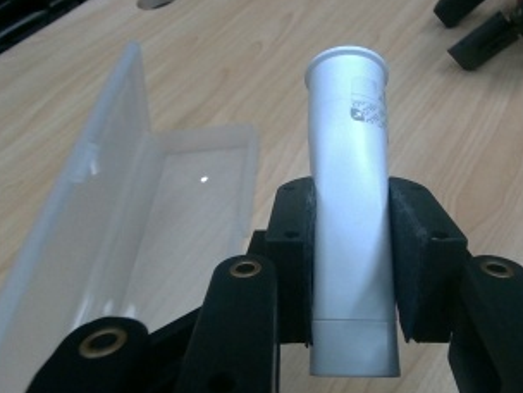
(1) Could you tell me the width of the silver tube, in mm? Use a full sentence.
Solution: For the silver tube, the width is 18 mm.
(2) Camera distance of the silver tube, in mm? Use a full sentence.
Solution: The distance between the lens and the silver tube is 95 mm.
